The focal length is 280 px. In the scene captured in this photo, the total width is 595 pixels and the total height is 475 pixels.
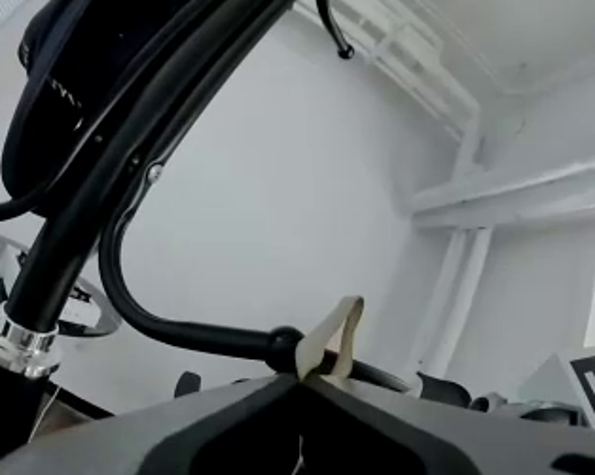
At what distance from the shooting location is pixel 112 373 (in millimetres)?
1299

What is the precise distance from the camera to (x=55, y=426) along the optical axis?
3.428 ft

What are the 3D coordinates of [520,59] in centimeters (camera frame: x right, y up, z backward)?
(164.6, 131.6, -159.5)

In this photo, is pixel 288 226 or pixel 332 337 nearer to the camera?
pixel 332 337

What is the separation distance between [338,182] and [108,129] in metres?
1.72

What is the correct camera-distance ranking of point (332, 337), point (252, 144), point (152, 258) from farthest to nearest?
1. point (252, 144)
2. point (152, 258)
3. point (332, 337)

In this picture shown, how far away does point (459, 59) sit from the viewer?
1.72 meters

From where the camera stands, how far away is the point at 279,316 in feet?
5.23

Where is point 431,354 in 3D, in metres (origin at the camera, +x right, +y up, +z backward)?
(0.744, -0.657, -1.450)

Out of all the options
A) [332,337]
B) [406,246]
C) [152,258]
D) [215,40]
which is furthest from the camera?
[406,246]

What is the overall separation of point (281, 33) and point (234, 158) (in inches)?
41.83

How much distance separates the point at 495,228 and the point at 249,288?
5.121 feet

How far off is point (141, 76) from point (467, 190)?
1.67 metres

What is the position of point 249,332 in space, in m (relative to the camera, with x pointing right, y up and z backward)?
(-0.023, -0.045, -0.130)

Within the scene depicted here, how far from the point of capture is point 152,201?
4.697ft

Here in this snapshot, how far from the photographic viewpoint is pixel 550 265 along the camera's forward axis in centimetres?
122.3

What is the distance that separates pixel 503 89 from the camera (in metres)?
1.74

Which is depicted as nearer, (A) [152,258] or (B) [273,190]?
(A) [152,258]

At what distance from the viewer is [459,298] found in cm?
147.6

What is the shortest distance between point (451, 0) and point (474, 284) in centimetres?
189.8

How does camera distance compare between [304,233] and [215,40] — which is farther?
[304,233]

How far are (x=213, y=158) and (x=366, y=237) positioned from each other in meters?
1.06

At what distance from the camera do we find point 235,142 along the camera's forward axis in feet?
5.29
